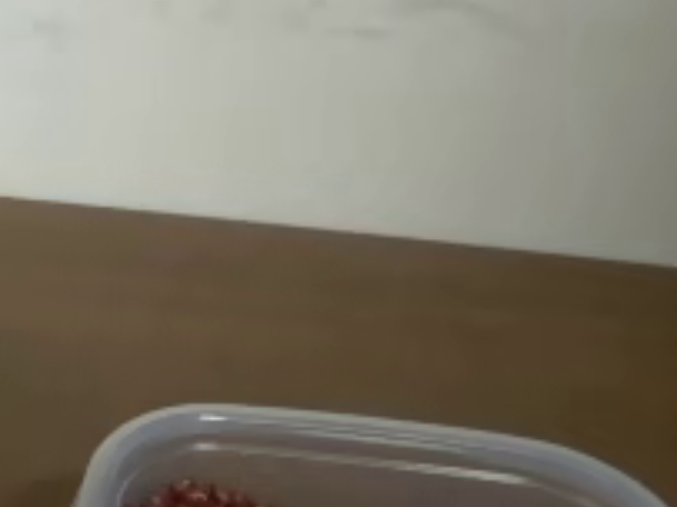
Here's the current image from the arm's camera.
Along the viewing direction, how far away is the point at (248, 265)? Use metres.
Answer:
0.581
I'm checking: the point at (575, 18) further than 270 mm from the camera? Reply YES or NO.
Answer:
YES
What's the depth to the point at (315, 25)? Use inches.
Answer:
23.2
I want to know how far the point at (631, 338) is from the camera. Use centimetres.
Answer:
57.6
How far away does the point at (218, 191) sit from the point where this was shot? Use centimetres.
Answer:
62.1
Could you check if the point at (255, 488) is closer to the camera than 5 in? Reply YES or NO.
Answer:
NO
